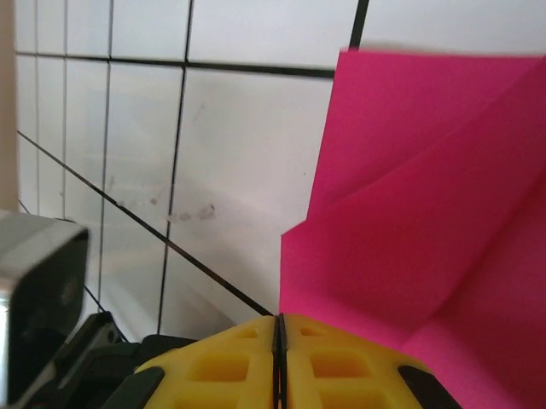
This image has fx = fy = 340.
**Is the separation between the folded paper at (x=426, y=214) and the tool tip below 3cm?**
No

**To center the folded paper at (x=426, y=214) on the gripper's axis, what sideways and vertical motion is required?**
Right 4.1cm, up 2.9cm

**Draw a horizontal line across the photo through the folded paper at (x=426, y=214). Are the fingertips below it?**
Yes

